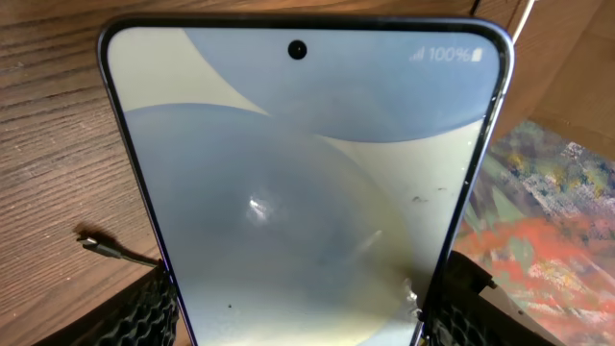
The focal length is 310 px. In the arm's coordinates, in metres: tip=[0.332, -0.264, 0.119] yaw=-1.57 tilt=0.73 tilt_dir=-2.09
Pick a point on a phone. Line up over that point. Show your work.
Phone: pixel (306, 121)
Spot straight below the gripper: (305, 284)
Gap right in the image ≈ 0.008 m
Gap up in the image ≈ 0.051 m
Image right, in the arm's axes = (cos(yaw), sin(yaw)) = (cos(-1.57), sin(-1.57)) = (0.001, -1.000)
Image up, in the arm's axes = (-sin(yaw), cos(yaw)) = (1.000, 0.001)
Move = gap right × image right + gap up × image up = 0.008 × (0.001, -1.000) + 0.051 × (1.000, 0.001) = (0.051, -0.008) m
Goal = tip + move = (0.332, -0.264) + (0.051, -0.008) = (0.383, -0.272) m
Distance to move = √(0.051² + (-0.008)²) = 0.052 m
Lined up before moving (within 0.02 m)? 0.052 ≥ 0.02, so no
